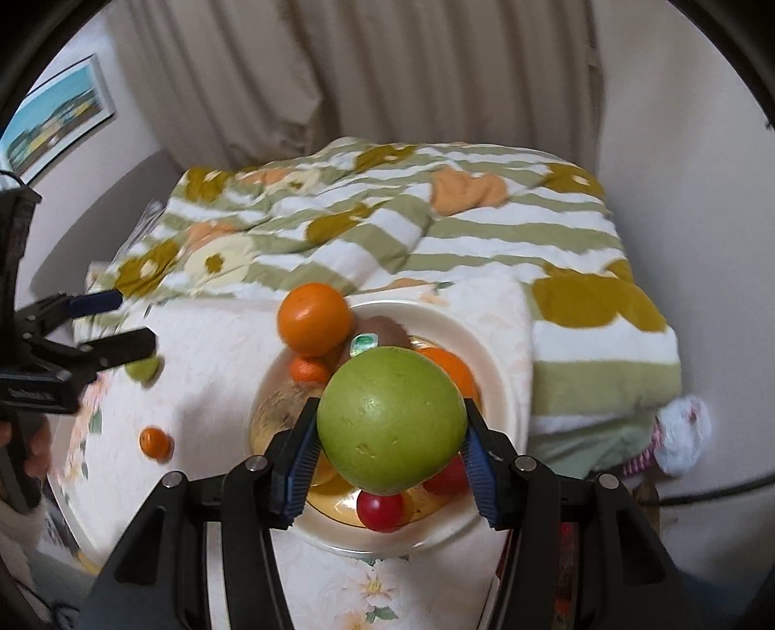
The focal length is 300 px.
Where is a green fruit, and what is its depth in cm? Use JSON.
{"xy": [391, 412], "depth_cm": 8.6}
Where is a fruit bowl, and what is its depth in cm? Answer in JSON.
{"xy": [426, 322], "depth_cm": 24.5}
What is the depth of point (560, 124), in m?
0.85
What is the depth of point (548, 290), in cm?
40.5
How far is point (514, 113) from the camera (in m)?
0.89
